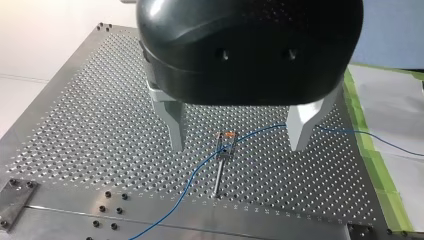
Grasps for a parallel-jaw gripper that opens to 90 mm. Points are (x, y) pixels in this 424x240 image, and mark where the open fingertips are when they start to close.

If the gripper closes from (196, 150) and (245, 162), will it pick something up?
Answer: No

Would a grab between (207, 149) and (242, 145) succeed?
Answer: Yes

